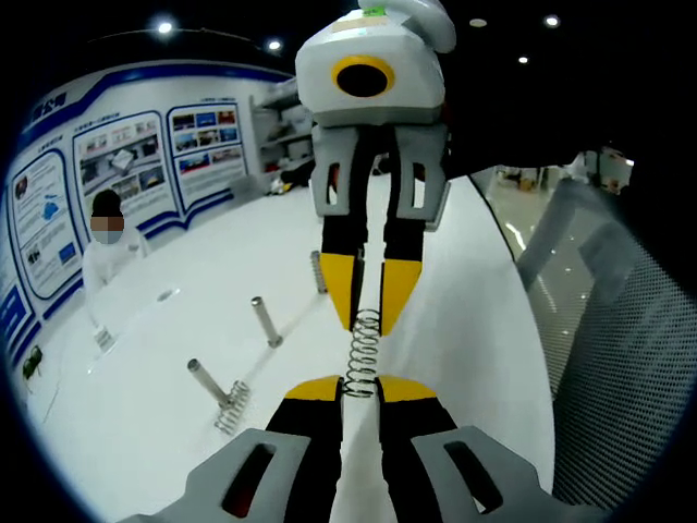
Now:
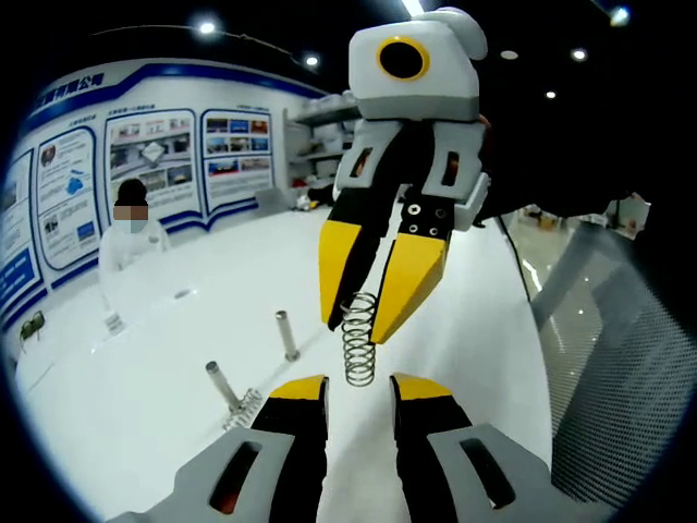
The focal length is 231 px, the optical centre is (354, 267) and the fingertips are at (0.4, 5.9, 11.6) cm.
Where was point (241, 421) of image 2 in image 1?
[231, 416]
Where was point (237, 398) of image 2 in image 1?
[225, 392]
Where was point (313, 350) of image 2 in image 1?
[294, 333]
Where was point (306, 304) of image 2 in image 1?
[286, 289]
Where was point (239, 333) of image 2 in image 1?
[220, 326]
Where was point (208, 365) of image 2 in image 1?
[190, 363]
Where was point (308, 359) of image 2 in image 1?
[290, 342]
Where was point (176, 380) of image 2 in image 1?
[166, 384]
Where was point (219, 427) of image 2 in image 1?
[212, 425]
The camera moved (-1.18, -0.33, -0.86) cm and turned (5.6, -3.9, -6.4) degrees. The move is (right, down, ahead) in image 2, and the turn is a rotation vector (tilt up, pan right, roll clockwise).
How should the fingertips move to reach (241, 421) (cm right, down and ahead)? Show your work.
Match in image 1: (231, 416)
Lens distortion: too large to triangulate
Estimated depth ≈ 15.0 cm
Right of the camera ≈ -9.9 cm
Down from the camera ≈ 13.4 cm
Offset = (right, down, depth) − fingertips = (-9.9, 13.4, 15.0) − (0.4, 5.9, 11.6) = (-10.3, 7.5, 3.4) cm
Between the fingers? no
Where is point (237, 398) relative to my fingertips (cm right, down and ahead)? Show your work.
Match in image 1: (225, 392)
Lens distortion: too large to triangulate
Estimated depth ≈ 17.6 cm
Right of the camera ≈ -11.3 cm
Down from the camera ≈ 12.7 cm
Offset = (right, down, depth) − fingertips = (-11.3, 12.7, 17.6) − (0.4, 5.9, 11.6) = (-11.7, 6.8, 6.0) cm
Between the fingers? no
